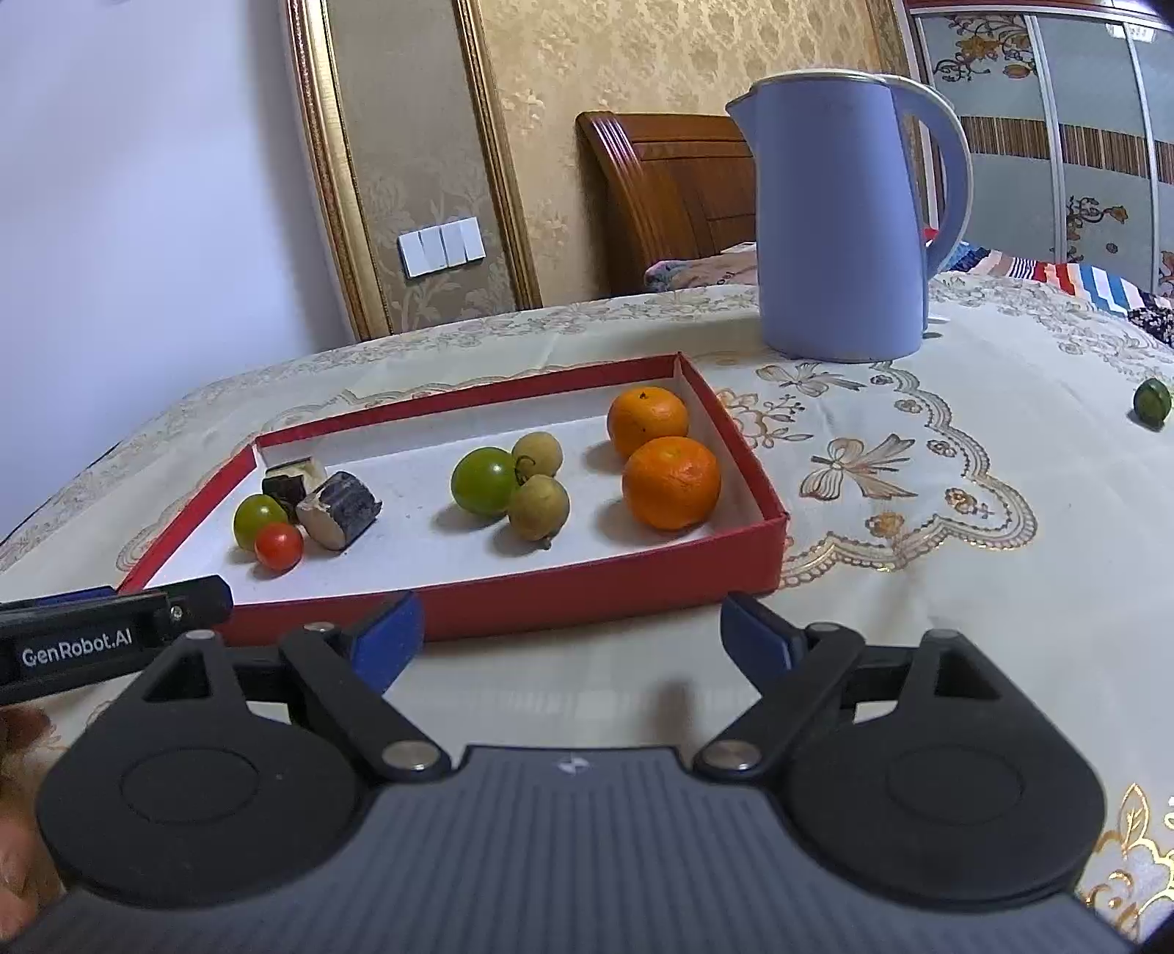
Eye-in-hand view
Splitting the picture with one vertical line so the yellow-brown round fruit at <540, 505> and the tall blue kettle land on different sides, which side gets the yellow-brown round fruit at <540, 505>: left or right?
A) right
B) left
B)
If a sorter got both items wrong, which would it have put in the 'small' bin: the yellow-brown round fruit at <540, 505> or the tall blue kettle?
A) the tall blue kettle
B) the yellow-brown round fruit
A)
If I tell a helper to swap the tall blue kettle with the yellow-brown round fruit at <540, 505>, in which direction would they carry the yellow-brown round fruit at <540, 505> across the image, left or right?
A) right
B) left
A)
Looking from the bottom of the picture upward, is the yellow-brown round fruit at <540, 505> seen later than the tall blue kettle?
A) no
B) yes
A)
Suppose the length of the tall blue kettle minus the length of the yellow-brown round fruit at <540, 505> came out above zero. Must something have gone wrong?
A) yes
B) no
B)
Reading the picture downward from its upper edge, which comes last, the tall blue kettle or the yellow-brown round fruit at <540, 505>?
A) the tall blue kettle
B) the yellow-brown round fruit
B)
